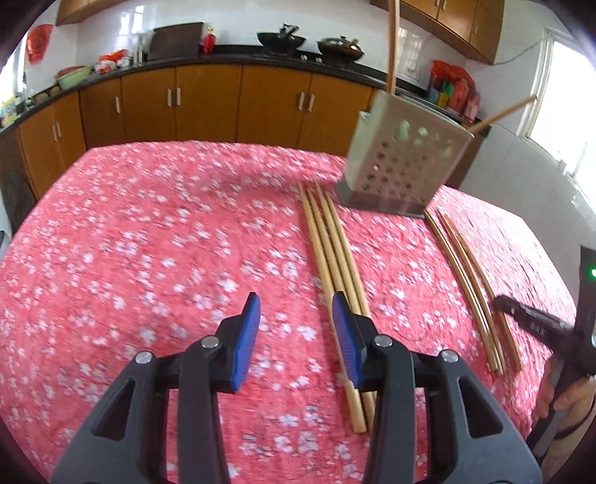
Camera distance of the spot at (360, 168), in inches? The depth is 9.5 in.
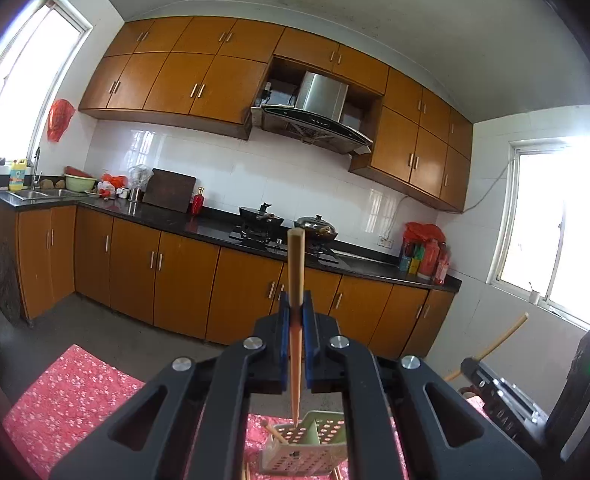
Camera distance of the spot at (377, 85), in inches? The depth is 57.6 in.
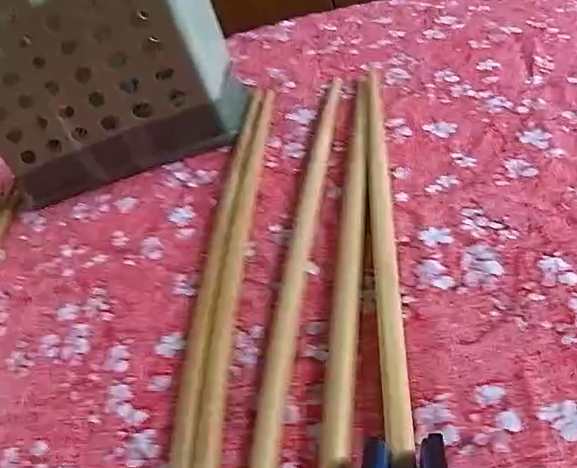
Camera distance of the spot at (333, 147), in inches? The depth is 9.1 in.
